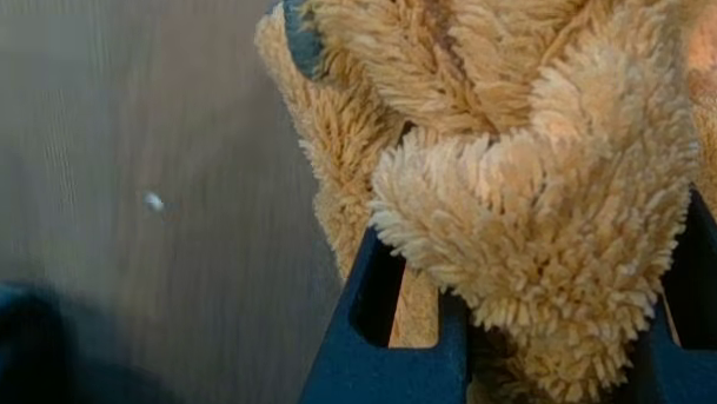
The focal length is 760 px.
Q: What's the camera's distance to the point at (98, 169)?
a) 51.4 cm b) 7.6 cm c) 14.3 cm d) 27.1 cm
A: a
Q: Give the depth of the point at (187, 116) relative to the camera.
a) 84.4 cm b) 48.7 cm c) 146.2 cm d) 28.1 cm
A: b
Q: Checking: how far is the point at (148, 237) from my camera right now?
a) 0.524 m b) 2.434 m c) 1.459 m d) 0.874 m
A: a
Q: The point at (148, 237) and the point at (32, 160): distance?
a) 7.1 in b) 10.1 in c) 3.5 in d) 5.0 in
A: c
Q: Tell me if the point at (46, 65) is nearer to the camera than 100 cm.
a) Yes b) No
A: a
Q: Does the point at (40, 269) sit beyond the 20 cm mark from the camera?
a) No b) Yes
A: b
